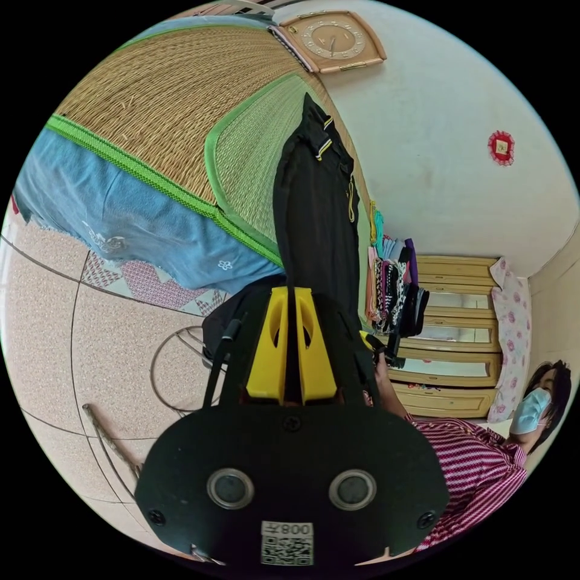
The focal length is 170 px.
How far from the spot at x=201, y=385 is the spot at x=432, y=275, in cm? Answer in JSON.

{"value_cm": 184}

Guess how far the spot at x=154, y=399 is from the lens. Use cm. Answer in JSON.

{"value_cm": 38}

Estimate the camera's range to the spot at x=379, y=413. Use cm. Answer in JSON.

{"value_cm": 5}

Range to the spot at x=142, y=294, in cm? Answer in JSON.

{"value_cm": 38}

Which of the spot at x=201, y=385 and the spot at x=376, y=263 is at the front, depth-wise? Answer in JSON.

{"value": "spot at x=201, y=385"}

depth of the spot at x=198, y=309
Use cm. Answer in JSON.

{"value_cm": 54}

I'd like the distance from the camera to the spot at x=432, y=275. Use cm. Answer in JSON.

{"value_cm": 121}

